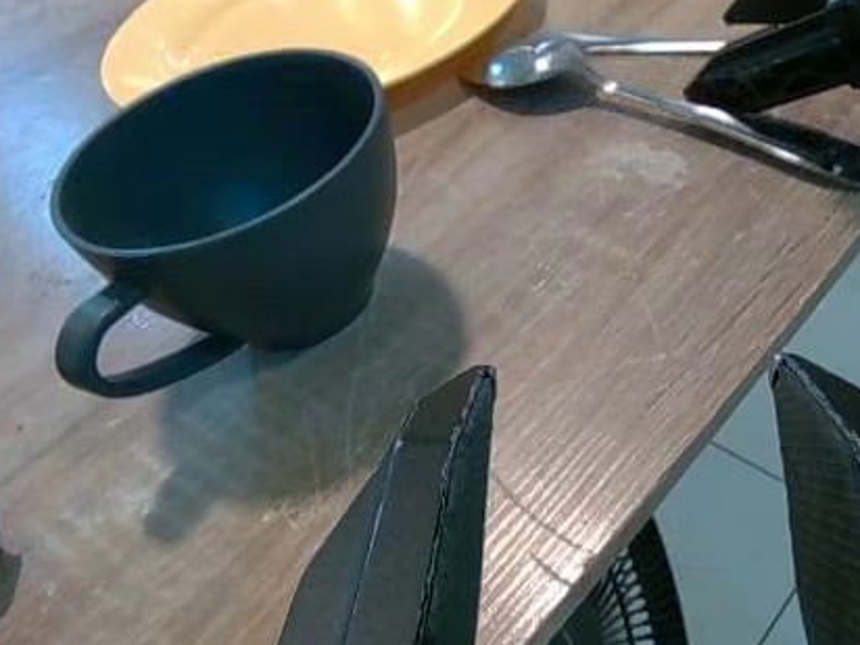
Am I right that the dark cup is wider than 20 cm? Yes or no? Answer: no
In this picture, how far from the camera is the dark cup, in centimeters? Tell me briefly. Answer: 27.5 cm, roughly.
